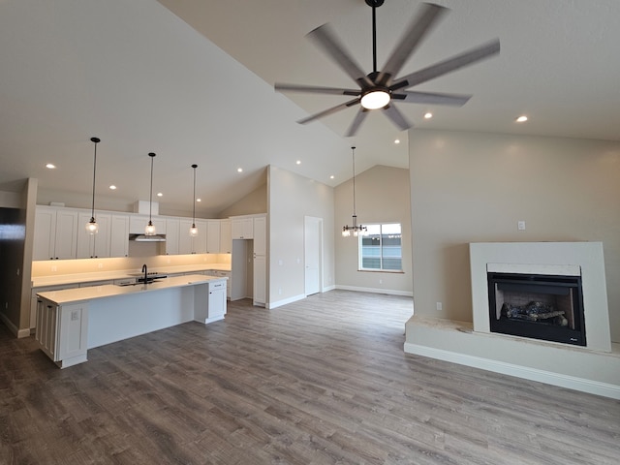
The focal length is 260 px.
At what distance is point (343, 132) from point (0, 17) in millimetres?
4646

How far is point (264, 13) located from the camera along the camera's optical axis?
2.41 m

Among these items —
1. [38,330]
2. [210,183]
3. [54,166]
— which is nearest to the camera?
[38,330]

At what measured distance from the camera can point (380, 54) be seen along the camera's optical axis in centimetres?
265

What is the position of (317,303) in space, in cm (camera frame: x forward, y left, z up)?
(706, -19, -191)

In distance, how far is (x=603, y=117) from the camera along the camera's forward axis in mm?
2936

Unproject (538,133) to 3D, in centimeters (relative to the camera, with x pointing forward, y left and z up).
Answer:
(371, -320, 139)

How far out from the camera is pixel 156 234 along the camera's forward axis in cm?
707

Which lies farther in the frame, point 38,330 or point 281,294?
point 281,294

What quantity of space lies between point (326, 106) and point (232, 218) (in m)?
4.48

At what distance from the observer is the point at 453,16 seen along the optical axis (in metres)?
2.00

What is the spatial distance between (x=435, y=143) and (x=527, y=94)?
1692mm

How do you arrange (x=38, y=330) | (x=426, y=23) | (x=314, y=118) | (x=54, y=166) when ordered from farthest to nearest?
(x=54, y=166)
(x=38, y=330)
(x=314, y=118)
(x=426, y=23)

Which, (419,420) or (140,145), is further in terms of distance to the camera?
(140,145)

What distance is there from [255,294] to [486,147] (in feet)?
19.3

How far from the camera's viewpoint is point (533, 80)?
2.51 m

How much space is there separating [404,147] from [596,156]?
129 inches

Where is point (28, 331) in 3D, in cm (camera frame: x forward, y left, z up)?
(475, 507, -179)

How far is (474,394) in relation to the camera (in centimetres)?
288

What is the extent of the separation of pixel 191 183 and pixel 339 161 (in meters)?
3.94

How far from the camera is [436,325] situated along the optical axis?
396 cm

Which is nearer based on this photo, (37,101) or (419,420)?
(419,420)

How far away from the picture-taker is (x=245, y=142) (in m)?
5.43
